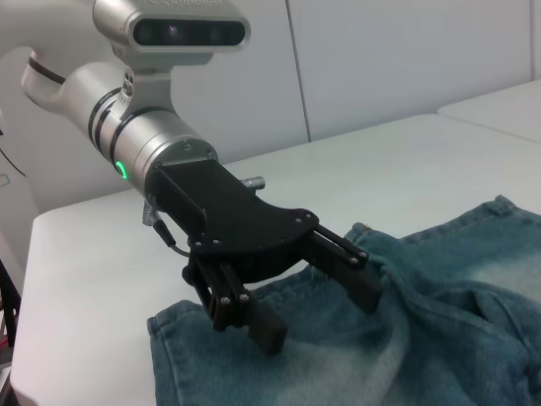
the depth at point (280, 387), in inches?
14.0 in

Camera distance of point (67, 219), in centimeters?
74.9 cm

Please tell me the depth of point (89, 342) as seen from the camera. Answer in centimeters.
46.8 cm

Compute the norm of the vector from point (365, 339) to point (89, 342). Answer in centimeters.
22.1 cm

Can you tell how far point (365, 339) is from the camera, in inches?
14.7 in

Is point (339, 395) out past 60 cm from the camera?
nope

